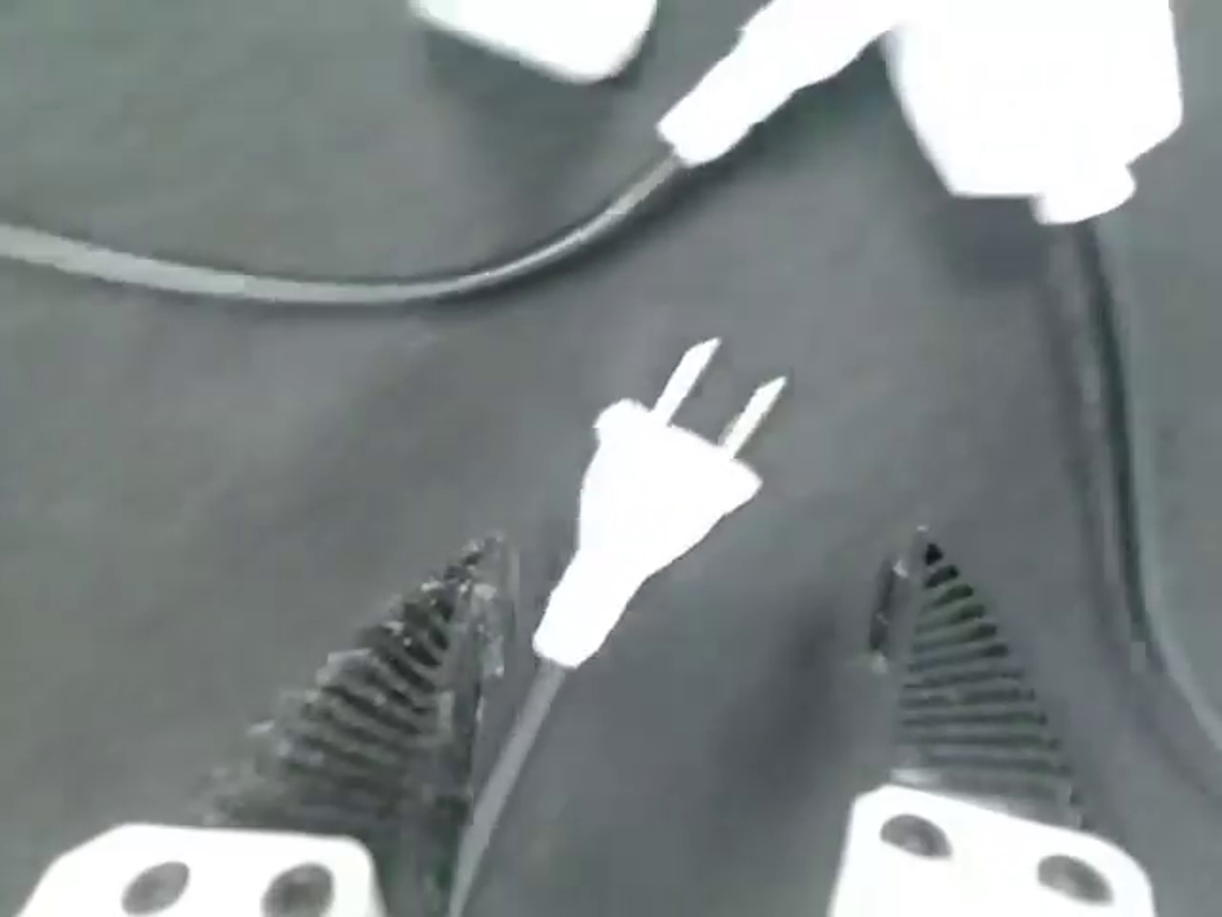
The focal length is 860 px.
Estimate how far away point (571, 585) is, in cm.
13.7
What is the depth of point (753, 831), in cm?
15.1
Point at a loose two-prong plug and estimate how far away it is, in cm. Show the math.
Pixel: (650, 488)
Edge pixels: (596, 452), (689, 547)
Apparent span = √((689 - 596)² + (547 - 452)²) = 133 px
Real span ≈ 2.2 cm
Distance = focal length · real span / apparent span = 860 · 2.2 / 133 = 14.2 cm
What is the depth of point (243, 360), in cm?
12.4
